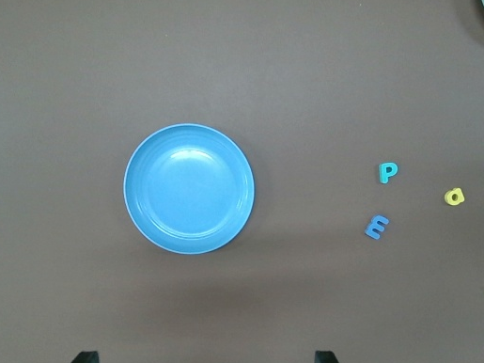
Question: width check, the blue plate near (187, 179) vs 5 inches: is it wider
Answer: yep

